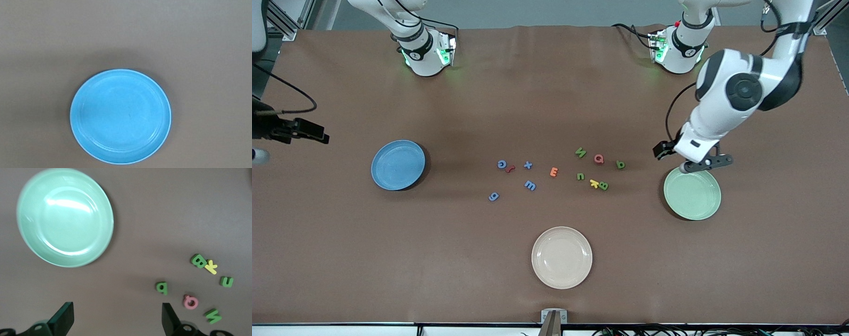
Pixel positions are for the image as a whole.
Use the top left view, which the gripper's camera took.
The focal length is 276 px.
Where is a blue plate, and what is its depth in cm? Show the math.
Pixel: (121, 117)
Opposite edges: (69, 116), (171, 116)
Size in the image = 171 - 69 = 102 px
Physical size: about 19.9 cm
Depth = focal length * physical size / size in the image = 276 * 19.9 / 102 = 53.8 cm
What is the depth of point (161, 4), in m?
0.506
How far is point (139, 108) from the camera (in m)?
0.553
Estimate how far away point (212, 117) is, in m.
0.557
